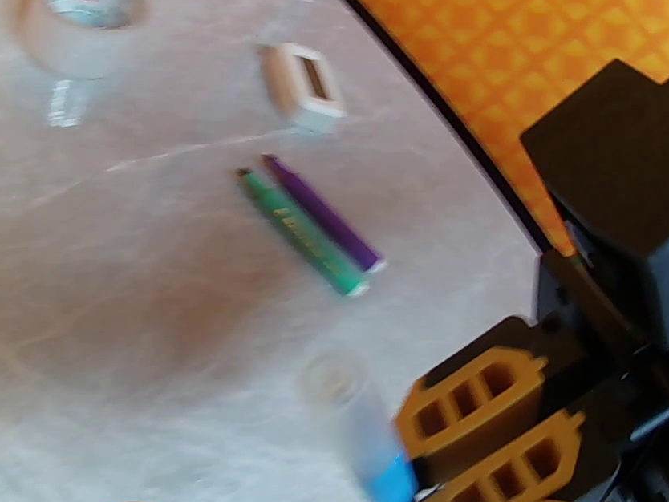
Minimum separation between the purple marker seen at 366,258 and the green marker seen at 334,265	0.013 meters
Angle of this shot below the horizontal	39°
